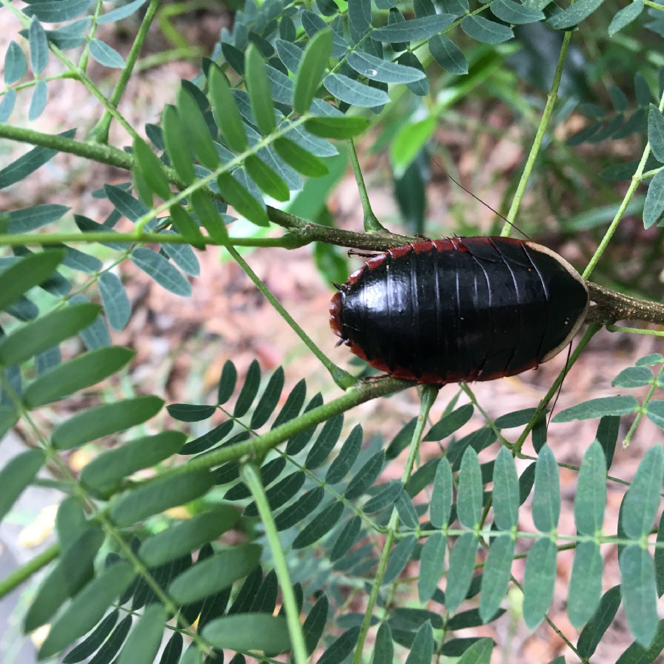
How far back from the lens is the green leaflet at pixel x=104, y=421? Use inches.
Approx. 3.8 in.
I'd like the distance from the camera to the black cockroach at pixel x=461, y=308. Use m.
Approx. 0.126 m.
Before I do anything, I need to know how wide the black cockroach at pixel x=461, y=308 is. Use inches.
Approx. 0.9 in.
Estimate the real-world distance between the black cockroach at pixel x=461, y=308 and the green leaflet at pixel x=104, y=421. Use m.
Approx. 0.058 m.
